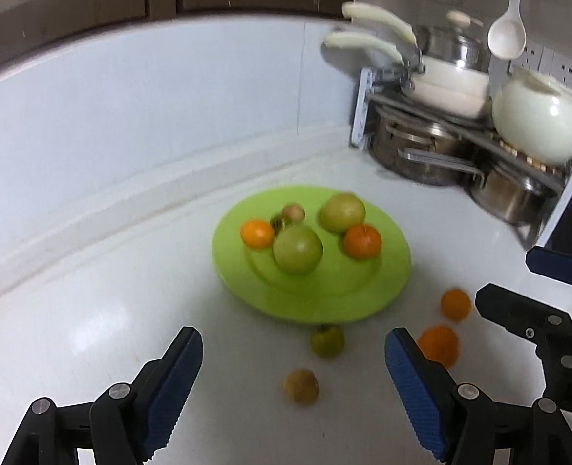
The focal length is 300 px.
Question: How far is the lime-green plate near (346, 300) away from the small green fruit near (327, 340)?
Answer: 56 mm

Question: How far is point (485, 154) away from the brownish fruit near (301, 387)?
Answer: 485 mm

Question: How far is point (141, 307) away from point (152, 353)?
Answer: 56 mm

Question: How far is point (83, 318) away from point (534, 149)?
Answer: 608 mm

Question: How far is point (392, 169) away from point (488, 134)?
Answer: 187 mm

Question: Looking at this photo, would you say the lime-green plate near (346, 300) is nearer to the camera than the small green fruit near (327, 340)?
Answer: no

